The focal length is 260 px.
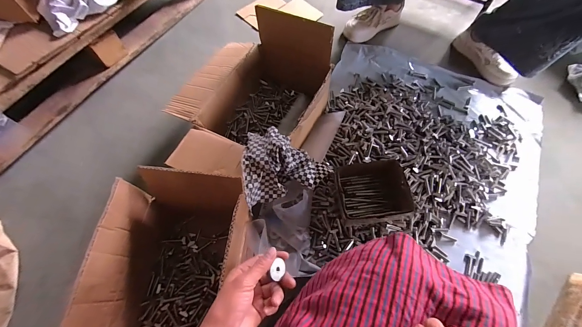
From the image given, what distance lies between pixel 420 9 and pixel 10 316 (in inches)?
66.31

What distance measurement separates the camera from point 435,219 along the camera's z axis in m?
0.696

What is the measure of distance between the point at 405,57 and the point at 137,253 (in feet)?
3.496

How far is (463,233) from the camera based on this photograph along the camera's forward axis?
0.719 m

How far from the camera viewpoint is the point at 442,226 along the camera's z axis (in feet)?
2.375

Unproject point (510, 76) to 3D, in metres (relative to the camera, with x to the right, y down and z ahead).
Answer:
(0.760, -0.300, 0.899)

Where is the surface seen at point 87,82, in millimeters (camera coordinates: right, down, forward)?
(-697, -277, 890)

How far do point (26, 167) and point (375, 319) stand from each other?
1.061 metres

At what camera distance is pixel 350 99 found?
87.0 cm

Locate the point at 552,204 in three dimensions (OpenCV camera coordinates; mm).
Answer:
(782, 122, 777)

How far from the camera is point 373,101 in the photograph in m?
0.815

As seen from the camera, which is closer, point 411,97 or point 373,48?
point 411,97

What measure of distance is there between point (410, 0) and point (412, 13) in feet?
0.422

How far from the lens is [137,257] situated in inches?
21.96

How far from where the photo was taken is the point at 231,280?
332mm

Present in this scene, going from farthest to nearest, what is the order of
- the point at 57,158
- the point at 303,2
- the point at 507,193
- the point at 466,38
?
1. the point at 303,2
2. the point at 466,38
3. the point at 57,158
4. the point at 507,193

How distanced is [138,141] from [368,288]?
994 millimetres

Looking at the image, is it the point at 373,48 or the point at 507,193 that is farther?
the point at 373,48

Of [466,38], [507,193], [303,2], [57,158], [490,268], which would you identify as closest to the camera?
[490,268]

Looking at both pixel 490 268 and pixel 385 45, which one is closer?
pixel 490 268

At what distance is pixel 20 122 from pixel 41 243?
370 mm

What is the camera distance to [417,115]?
0.802 m

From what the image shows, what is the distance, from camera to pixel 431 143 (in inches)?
29.88
